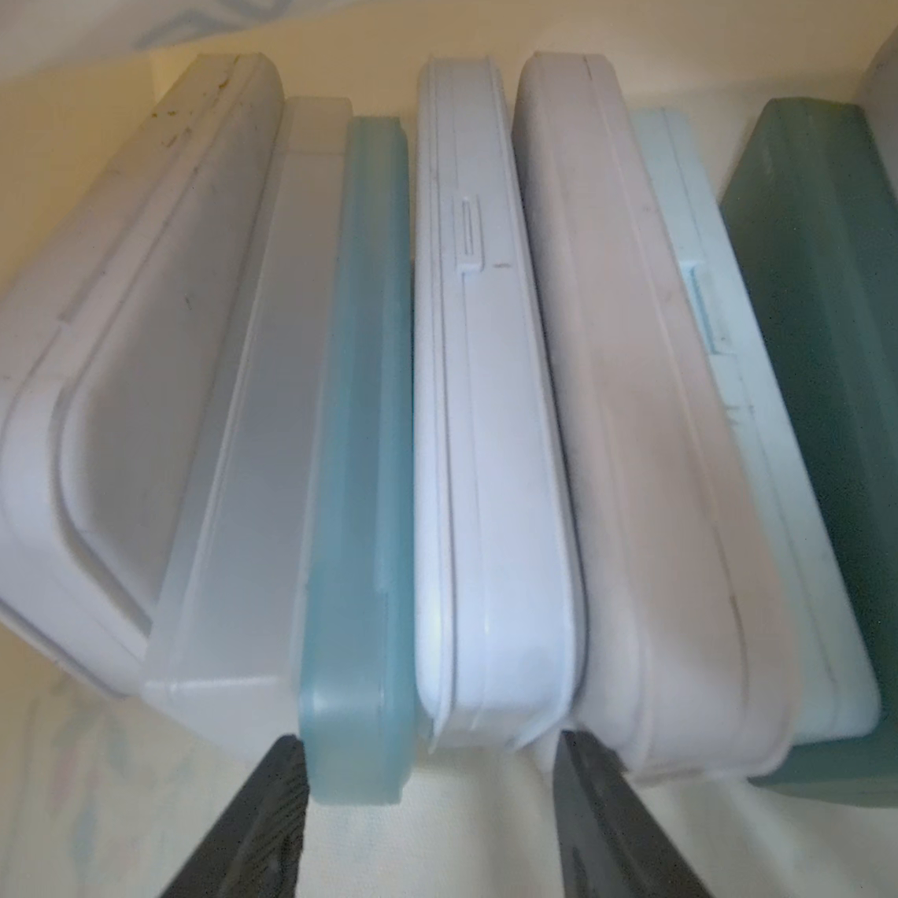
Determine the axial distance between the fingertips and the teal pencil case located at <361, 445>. 34 mm
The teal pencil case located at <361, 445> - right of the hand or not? no
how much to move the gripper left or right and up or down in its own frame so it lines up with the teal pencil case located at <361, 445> left by 15 mm, then up by 40 mm
